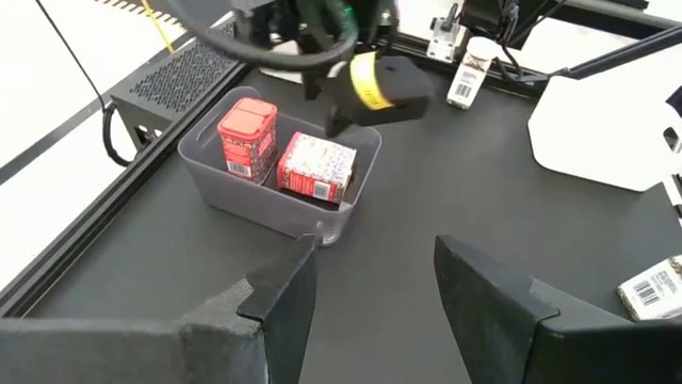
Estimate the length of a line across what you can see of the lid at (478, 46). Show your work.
Physical span ≈ 4.9 cm
Edges: (467, 43), (498, 53)
Span in the image = sqrt((498 - 467)^2 + (53 - 43)^2) = 33 px
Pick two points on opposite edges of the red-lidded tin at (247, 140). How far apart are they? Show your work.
Physical span ≈ 6.2 cm
Edges: (221, 140), (275, 141)
Span in the image = sqrt((275 - 221)^2 + (141 - 140)^2) = 54 px
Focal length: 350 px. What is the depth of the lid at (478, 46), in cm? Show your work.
Distance from the camera = focal length * physical span / span in the image = 350 * 4.9 / 33 = 52.0 cm
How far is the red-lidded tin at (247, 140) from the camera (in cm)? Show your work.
Distance from the camera = focal length * physical span / span in the image = 350 * 6.2 / 54 = 40.2 cm
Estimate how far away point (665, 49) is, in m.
0.582
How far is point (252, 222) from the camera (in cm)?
40.5
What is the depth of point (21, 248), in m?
1.185
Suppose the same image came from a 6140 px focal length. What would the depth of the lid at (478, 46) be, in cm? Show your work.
Distance from the camera = focal length * physical span / span in the image = 6140 * 4.9 / 33 = 911.7 cm
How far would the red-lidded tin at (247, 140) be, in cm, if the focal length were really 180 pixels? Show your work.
Distance from the camera = focal length * physical span / span in the image = 180 * 6.2 / 54 = 20.7 cm
